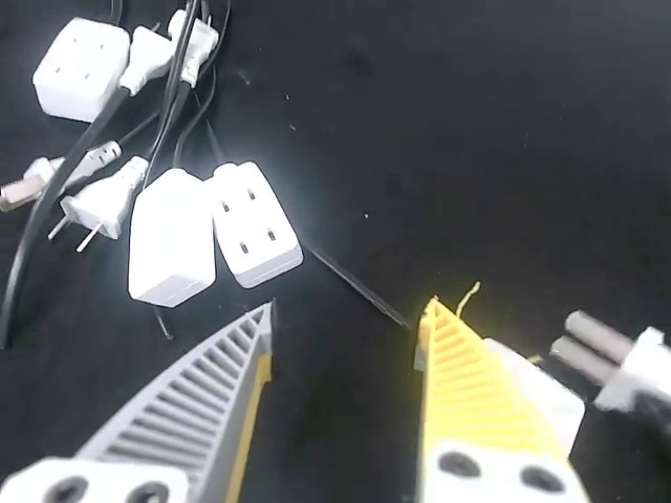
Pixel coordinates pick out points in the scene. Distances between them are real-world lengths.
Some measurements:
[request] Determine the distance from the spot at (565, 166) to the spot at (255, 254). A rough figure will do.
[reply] 21 cm
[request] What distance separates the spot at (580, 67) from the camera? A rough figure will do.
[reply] 33 cm
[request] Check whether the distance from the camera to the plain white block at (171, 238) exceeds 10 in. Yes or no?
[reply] no
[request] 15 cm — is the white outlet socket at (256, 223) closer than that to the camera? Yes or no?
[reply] no
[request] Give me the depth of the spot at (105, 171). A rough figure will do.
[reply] 23 cm
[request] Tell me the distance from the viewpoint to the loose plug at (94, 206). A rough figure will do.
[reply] 20 cm
